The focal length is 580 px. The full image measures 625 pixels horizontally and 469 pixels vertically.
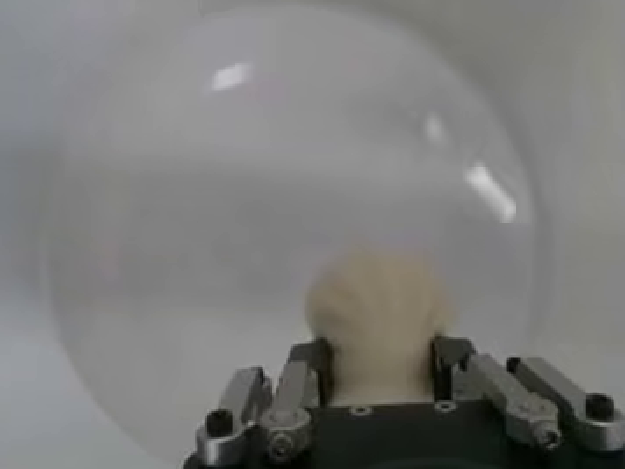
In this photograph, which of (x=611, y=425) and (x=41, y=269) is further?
(x=41, y=269)

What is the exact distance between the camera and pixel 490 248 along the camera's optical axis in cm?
40.5

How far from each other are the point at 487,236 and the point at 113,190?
253mm

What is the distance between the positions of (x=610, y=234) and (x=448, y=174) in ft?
0.452

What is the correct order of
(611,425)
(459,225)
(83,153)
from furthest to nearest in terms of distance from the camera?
(459,225)
(83,153)
(611,425)

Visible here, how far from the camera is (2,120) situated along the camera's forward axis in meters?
0.379

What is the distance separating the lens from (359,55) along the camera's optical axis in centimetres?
38.7

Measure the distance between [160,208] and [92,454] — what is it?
16.0 cm

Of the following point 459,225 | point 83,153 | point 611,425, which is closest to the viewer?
point 611,425

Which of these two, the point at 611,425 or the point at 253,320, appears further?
the point at 253,320

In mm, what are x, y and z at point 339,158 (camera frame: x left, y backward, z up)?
(-19, -396, 52)

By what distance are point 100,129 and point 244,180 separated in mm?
94

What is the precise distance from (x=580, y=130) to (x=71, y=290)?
37.3 centimetres

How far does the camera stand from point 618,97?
0.429 m

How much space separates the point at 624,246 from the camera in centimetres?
42.4

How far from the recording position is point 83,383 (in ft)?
1.207

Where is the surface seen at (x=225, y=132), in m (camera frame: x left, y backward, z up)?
(0.057, -0.386, 0.067)

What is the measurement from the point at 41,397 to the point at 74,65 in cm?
21.3

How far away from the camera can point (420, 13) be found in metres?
0.413

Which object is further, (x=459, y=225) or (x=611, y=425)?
(x=459, y=225)

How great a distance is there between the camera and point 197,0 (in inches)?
15.59

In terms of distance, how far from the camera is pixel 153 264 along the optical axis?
1.247 feet

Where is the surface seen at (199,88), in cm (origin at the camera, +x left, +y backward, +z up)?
(7.2, -37.7, 9.4)
